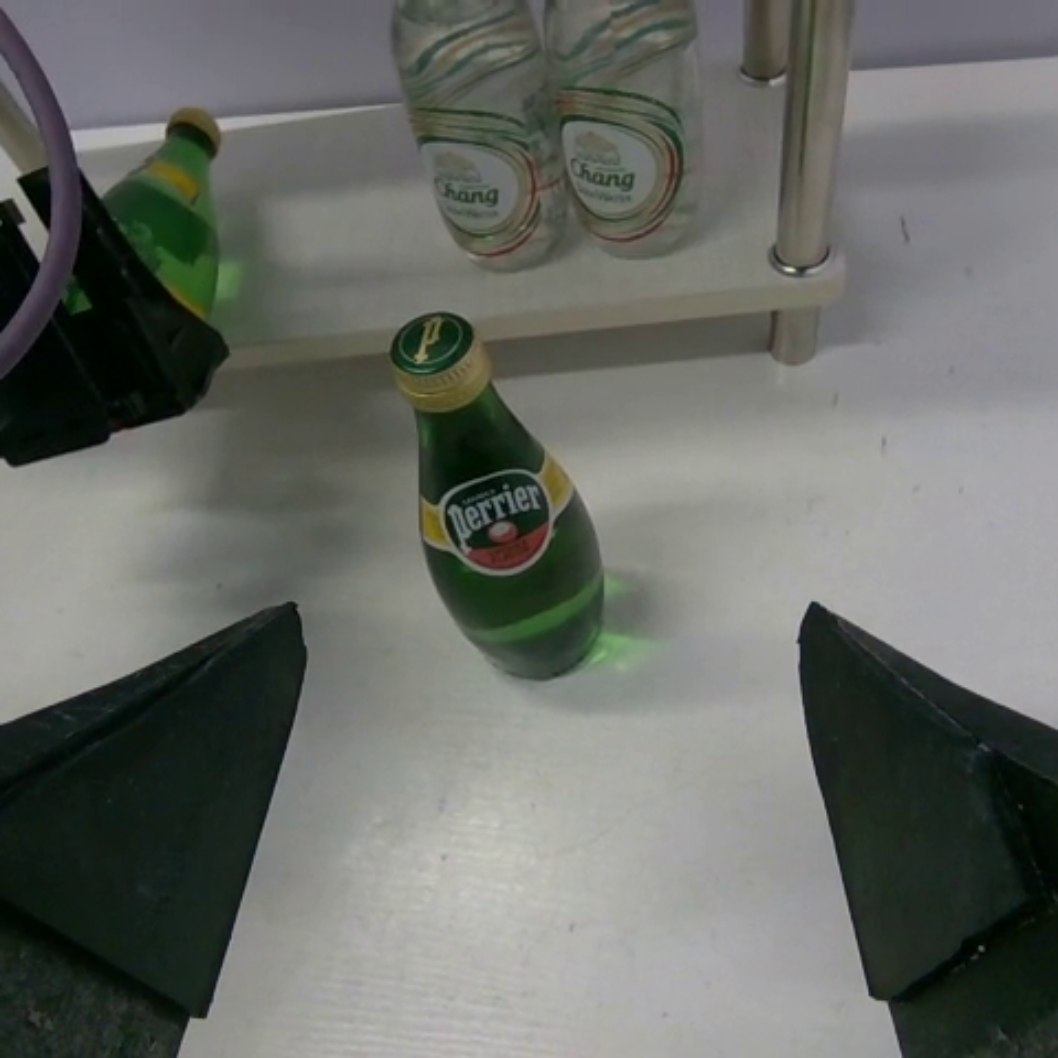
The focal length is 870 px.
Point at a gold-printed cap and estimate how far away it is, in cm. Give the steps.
Location: (439, 358)
Opposite edges: (417, 318), (461, 407)
Size in pixels = sqrt((461 - 417)**2 + (407 - 318)**2) = 99 px
Physical size ~ 2.9 cm
Depth = focal length * physical size / size in pixels = 870 * 2.9 / 99 = 25.5 cm
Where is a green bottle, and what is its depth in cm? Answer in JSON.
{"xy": [159, 208], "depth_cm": 40.8}
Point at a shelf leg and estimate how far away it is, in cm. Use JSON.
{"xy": [827, 98], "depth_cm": 34.0}
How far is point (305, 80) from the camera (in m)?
0.65
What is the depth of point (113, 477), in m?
0.49
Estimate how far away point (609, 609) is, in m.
0.40
